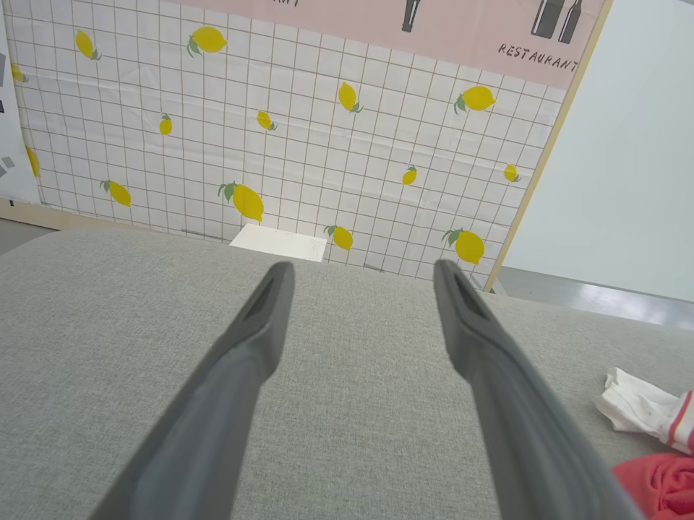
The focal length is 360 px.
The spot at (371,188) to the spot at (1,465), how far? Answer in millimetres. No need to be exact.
793 mm
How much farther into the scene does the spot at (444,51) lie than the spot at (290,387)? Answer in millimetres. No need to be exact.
468 mm
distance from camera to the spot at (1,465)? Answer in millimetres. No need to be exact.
180 mm
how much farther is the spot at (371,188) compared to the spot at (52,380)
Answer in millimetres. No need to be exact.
649 mm
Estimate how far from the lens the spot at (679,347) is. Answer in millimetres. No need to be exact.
406 mm
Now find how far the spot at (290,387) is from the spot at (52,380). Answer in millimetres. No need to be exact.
155 mm
